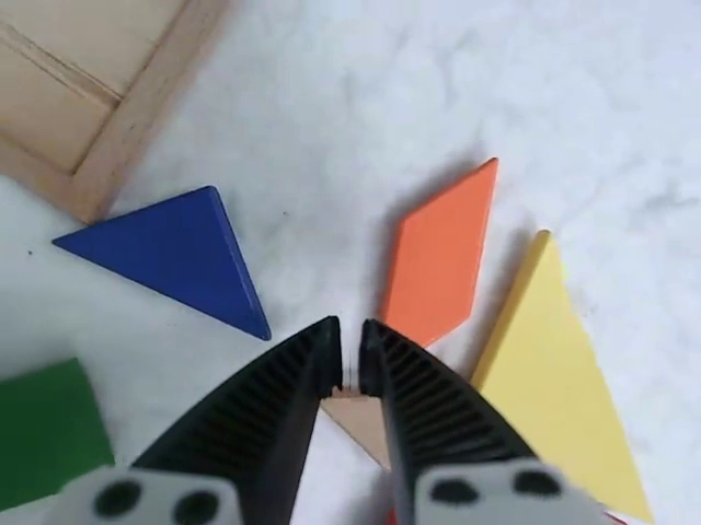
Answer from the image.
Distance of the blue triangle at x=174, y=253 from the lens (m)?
about 0.141 m
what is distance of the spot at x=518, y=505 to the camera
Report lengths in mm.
about 69 mm
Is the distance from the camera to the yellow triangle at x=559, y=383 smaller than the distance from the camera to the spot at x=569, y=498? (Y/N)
N
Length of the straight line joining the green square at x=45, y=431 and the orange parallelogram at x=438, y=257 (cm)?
about 12.2 cm
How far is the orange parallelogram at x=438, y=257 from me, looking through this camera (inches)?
about 5.9 in
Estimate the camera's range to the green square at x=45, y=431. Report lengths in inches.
about 5.4 in
